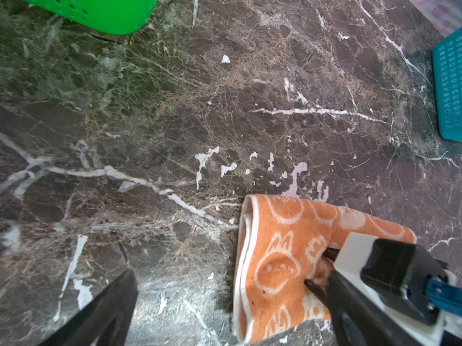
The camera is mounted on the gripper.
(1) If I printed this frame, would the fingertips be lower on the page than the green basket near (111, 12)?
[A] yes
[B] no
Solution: A
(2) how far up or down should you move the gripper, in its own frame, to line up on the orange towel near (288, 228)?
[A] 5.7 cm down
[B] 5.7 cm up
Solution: A
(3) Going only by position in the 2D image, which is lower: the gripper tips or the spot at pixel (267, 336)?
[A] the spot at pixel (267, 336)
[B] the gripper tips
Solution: A
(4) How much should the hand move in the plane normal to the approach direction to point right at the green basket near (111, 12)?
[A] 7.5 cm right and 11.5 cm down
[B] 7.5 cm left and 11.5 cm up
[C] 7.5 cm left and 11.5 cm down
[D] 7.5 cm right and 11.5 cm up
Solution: B
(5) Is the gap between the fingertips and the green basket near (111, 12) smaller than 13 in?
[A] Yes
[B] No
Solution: A
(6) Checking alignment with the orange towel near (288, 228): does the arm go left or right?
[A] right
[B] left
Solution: A
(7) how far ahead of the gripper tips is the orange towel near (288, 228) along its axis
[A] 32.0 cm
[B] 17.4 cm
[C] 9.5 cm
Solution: C
